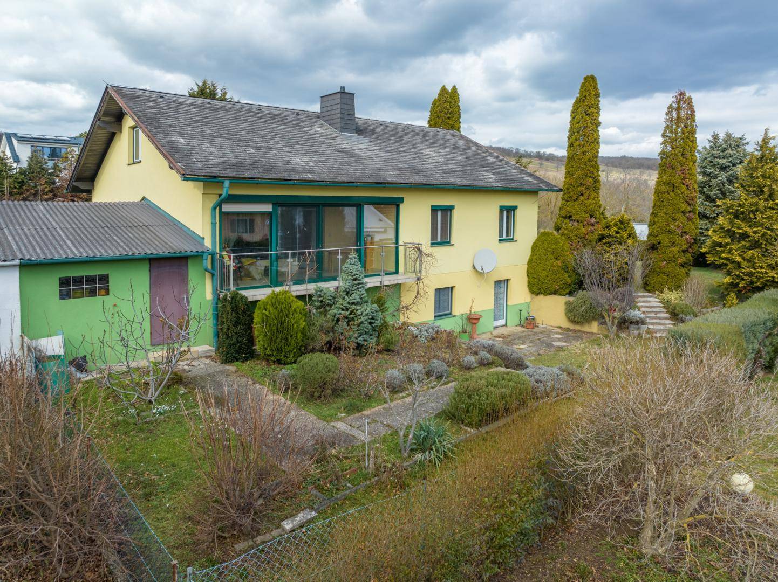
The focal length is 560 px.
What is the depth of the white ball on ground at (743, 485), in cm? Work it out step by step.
Endpoints: (730, 483), (754, 483)
Actual size: about 27.9 cm
Size in pixels = 754 - 730 = 24 px
Depth = focal length * actual size / size in pixels = 560 * 27.9 / 24 = 651.0 cm
